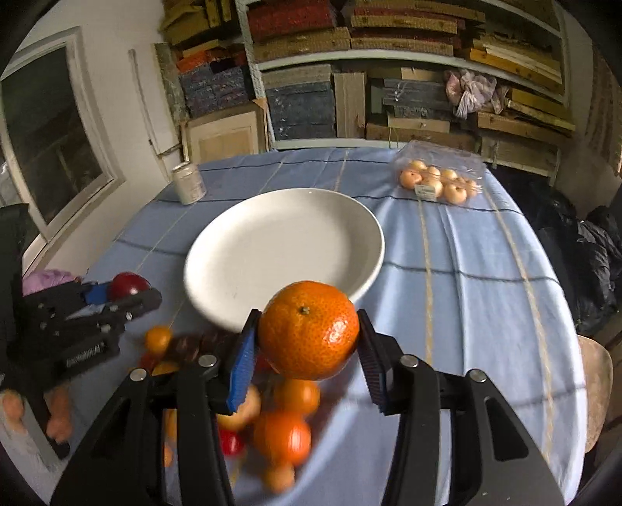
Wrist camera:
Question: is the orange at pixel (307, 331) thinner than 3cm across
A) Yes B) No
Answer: B

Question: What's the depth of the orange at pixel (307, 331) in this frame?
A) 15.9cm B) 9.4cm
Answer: B

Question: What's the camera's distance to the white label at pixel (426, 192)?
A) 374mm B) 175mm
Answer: A

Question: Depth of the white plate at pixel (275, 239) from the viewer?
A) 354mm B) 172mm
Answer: A

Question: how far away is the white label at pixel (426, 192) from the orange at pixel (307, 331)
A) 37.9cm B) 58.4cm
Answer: A

